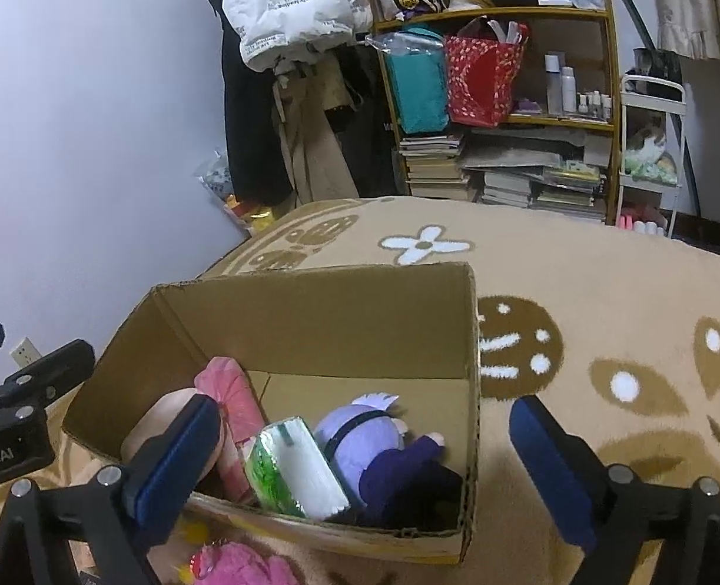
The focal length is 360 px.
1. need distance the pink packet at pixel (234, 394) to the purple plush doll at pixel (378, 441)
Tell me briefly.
About 5.6 inches.
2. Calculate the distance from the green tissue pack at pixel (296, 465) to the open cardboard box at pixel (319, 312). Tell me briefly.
Looks like 4.3 inches.
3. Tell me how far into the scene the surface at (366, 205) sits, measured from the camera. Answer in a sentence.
The surface at (366, 205) sits about 22.7 inches away.
